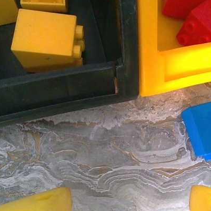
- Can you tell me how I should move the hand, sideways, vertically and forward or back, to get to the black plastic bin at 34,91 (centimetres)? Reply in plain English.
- 6 cm left, 4 cm up and 5 cm forward in the gripper frame.
